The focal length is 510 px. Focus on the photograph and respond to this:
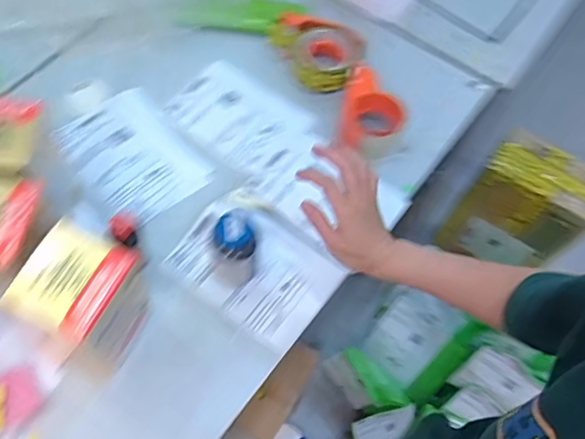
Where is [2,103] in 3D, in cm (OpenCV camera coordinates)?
(-33.4, -13.3, 57.6)

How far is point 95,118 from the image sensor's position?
2.596 feet

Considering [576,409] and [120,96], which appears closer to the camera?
[576,409]

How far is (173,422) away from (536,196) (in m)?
0.905

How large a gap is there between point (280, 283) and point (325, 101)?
12.56 inches

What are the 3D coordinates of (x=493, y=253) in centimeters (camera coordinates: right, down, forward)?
(51.4, 8.8, 135.6)

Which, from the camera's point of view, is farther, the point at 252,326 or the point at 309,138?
the point at 309,138

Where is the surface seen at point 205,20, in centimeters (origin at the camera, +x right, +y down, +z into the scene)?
(-15.4, -35.1, 91.4)

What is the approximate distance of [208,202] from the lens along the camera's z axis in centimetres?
73.0

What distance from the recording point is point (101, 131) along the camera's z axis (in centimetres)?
77.7

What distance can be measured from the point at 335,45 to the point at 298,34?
65mm

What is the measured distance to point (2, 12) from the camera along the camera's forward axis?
80.4cm

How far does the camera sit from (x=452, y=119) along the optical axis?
0.972m

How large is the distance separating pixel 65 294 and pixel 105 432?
0.740ft

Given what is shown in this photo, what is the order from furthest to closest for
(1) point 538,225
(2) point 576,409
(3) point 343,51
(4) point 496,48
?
(1) point 538,225 > (4) point 496,48 > (3) point 343,51 > (2) point 576,409

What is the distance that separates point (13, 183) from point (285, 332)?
14.49 inches

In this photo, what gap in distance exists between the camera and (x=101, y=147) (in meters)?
0.763

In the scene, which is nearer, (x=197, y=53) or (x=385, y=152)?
(x=385, y=152)

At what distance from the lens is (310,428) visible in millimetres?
1283

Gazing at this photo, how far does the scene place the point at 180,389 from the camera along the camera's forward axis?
0.636m

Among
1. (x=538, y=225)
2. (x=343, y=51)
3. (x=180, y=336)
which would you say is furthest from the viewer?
(x=538, y=225)

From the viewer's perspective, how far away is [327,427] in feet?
4.239

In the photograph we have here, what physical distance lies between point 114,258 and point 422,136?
543mm
